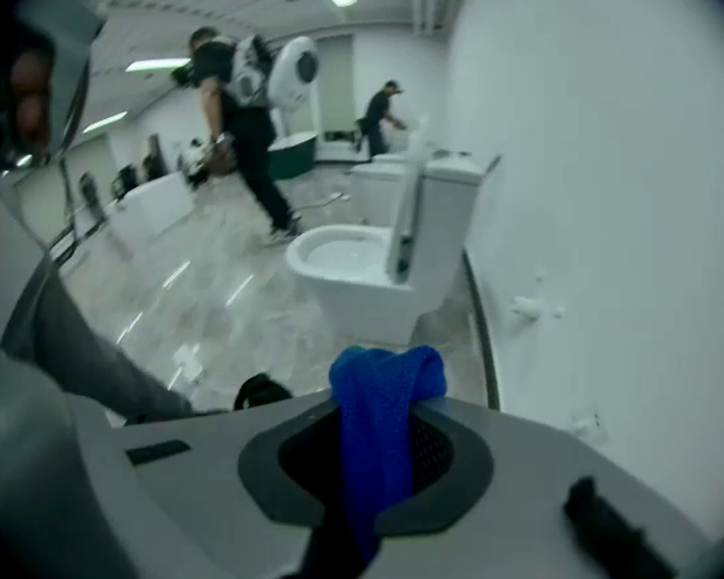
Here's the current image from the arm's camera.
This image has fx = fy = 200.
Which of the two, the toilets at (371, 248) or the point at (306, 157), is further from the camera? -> point at (306, 157)
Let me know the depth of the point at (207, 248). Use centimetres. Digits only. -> 144.5
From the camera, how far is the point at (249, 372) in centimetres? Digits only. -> 78.1
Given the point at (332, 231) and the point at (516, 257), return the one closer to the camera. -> point at (516, 257)
